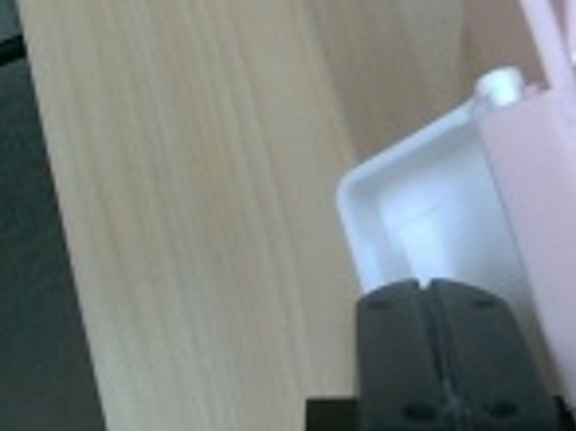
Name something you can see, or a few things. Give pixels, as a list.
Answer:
- white latch [444, 201]

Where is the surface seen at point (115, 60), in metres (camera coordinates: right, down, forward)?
(-0.049, -0.044, 0.256)

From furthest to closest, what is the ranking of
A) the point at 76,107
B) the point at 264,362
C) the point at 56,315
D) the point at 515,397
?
1. the point at 56,315
2. the point at 76,107
3. the point at 264,362
4. the point at 515,397

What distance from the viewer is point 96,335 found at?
23.7cm

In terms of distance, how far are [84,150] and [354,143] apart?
0.08 m

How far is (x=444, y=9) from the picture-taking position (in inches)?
9.10

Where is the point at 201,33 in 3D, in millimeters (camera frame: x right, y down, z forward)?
(-24, -51, 250)

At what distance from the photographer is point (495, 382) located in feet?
0.28

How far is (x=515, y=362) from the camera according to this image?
0.09m

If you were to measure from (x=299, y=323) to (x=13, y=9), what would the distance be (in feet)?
3.19

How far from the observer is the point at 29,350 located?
0.33 metres

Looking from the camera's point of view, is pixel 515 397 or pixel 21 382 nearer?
pixel 515 397

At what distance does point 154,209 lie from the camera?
241 mm

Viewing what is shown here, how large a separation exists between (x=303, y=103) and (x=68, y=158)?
71mm

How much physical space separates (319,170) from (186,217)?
39mm

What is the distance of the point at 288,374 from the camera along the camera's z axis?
0.721 feet

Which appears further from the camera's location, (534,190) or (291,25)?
(291,25)

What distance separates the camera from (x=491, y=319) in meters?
0.11
